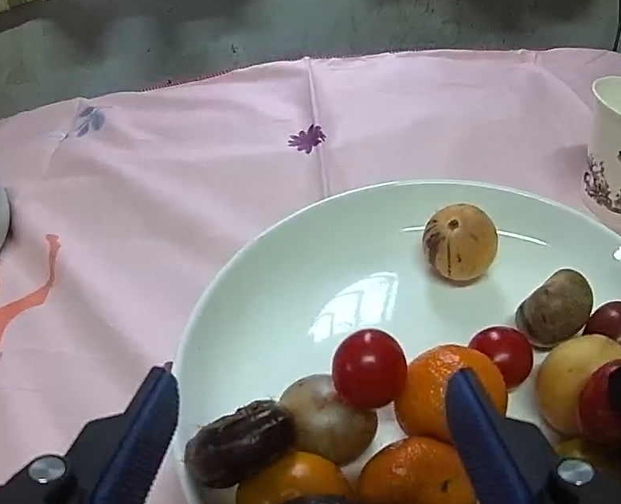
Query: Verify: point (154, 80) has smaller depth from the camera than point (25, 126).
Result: no
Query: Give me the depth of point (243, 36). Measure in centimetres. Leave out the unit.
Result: 87.2
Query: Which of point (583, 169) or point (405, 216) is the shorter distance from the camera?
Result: point (405, 216)
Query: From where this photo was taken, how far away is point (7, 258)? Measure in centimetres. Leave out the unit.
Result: 31.6
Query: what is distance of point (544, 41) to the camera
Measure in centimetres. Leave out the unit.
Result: 91.7
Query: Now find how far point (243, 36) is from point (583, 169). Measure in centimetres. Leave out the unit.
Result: 73.0
